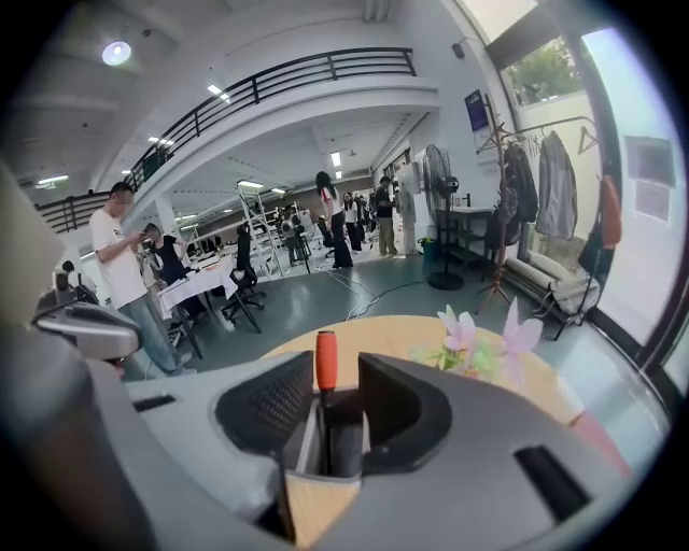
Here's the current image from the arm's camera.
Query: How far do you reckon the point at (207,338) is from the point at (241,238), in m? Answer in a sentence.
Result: My estimate is 1.29 m.
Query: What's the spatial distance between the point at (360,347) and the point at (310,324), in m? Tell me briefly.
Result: 1.31 m
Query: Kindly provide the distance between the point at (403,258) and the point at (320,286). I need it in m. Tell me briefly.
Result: Roughly 1.45 m in a straight line.
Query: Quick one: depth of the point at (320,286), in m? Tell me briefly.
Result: 2.26 m.
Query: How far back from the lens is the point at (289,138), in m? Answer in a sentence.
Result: It's 2.45 m away.
